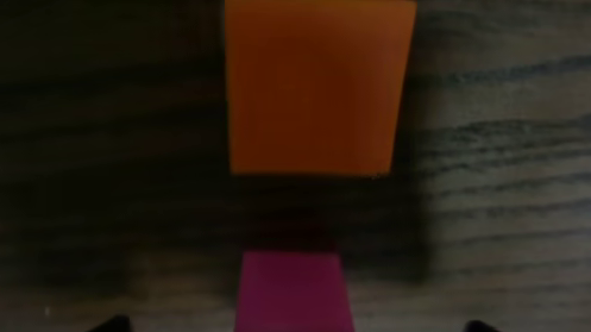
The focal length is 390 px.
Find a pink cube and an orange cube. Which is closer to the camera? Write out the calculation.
Pink cube: at (293, 325), depth ≈ 8.1 cm
Orange cube: at (319, 82), depth ≈ 5.7 cm
Compare the depths: 5.7 < 8.1
Answer: orange cube
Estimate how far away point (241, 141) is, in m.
0.06
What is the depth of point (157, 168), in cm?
9.0
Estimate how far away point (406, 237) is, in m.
0.10
